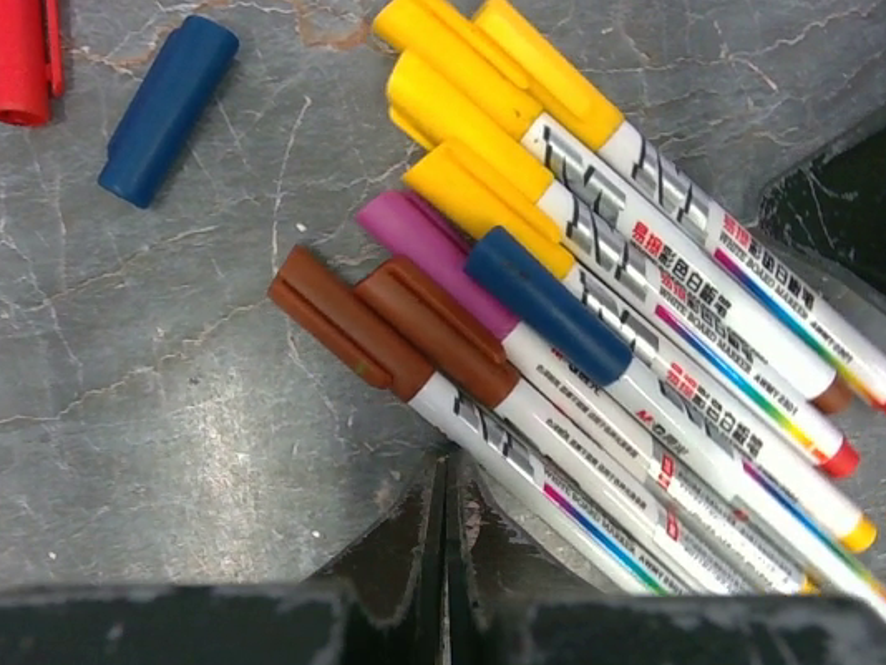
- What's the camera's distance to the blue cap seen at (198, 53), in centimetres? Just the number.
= 13.4
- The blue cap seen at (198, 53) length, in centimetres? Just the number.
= 4.1
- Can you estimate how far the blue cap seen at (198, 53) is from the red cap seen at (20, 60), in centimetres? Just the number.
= 3.5
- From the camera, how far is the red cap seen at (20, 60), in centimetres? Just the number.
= 13.0
